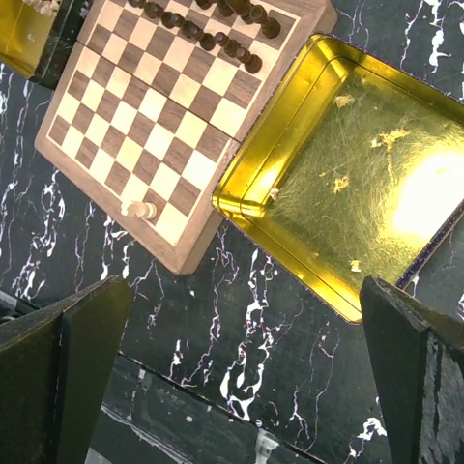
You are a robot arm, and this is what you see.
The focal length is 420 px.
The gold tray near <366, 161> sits 23.8 centimetres from the gripper's fingertips.
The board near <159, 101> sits 34.2 centimetres from the gripper's fingertips.
